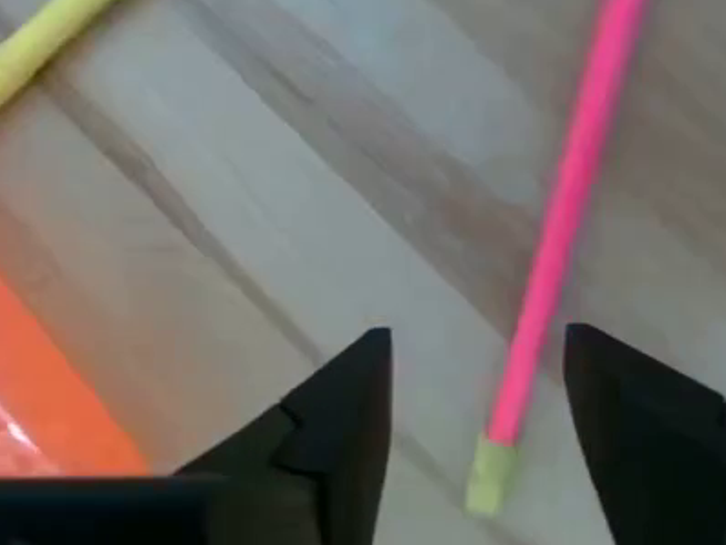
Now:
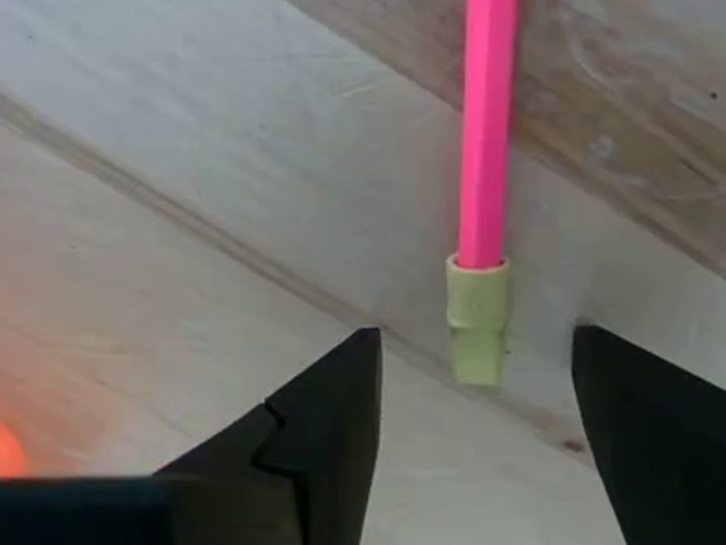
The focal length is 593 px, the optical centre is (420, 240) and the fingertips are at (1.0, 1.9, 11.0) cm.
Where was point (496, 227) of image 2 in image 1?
[514, 415]
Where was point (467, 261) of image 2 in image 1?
[494, 436]
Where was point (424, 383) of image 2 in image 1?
[442, 501]
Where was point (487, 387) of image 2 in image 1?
[488, 517]
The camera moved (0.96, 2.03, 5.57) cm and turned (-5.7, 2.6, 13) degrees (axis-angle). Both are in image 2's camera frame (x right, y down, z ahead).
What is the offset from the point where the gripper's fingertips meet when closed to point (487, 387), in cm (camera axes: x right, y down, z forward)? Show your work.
Same point in image 1: (488, 517)
Lens distortion: too large to triangulate
Depth ≈ 10.7 cm
Right of the camera = (x - centre x) · depth / focal length = (487 - 420) · 10.7 / 593 = 1.2 cm
Down from the camera = (y - centre y) · depth / focal length = (387 - 240) · 10.7 / 593 = 2.7 cm
Offset = (right, down, depth) - fingertips = (1.2, 2.7, 10.7) - (1.0, 1.9, 11.0) = (0.2, 0.8, -0.3) cm
Would the fingertips close on that exact spot? yes
